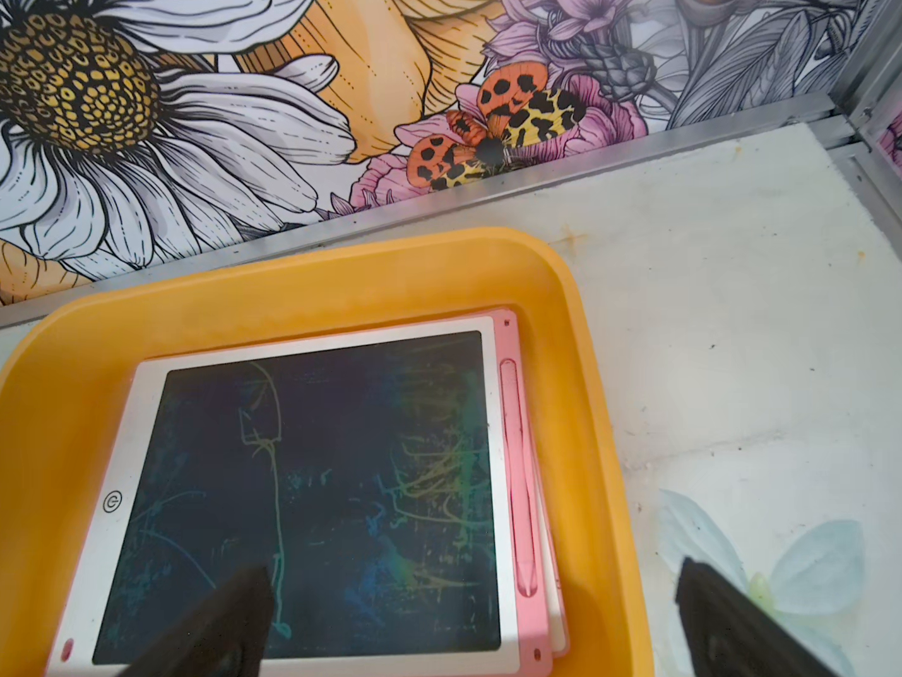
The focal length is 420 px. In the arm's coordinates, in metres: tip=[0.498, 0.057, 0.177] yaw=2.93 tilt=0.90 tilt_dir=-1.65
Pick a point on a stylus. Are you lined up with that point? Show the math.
Stylus: at (513, 423)
Spot straight below the gripper: (520, 563)
Offset right in the image ≈ -0.002 m
Offset up in the image ≈ 0.071 m
Image right, in the arm's axes = (cos(yaw), sin(yaw)) = (cos(2.93), sin(2.93)) = (-0.978, 0.210)
Image up, in the arm's axes = (-sin(yaw), cos(yaw)) = (-0.210, -0.978)
Move = offset right · image right + offset up · image up = -0.002 · (-0.978, 0.210) + 0.071 · (-0.210, -0.978) = (-0.013, -0.070) m
Goal = tip + move = (0.498, 0.057) + (-0.013, -0.070) = (0.485, -0.013) m
Length of the move = √((-0.013)² + (-0.070)²) = 0.071 m
Lined up (within 0.02 m)? 0.071 ≥ 0.02, so no
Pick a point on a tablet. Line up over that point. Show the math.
Tablet: at (336, 460)
Spot straight below the gripper: (520, 563)
Offset right in the image ≈ -0.111 m
Offset up in the image ≈ 0.052 m
Image right, in the arm's axes = (cos(yaw), sin(yaw)) = (cos(2.93), sin(2.93)) = (-0.978, 0.210)
Image up, in the arm's axes = (-sin(yaw), cos(yaw)) = (-0.210, -0.978)
Move = offset right · image right + offset up · image up = -0.111 · (-0.978, 0.210) + 0.052 · (-0.210, -0.978) = (0.098, -0.074) m
Goal = tip + move = (0.498, 0.057) + (0.098, -0.074) = (0.596, -0.017) m
Length of the move = √(0.098² + (-0.074)²) = 0.123 m
Lined up before the move (within 0.02 m)? 0.123 ≥ 0.02, so no
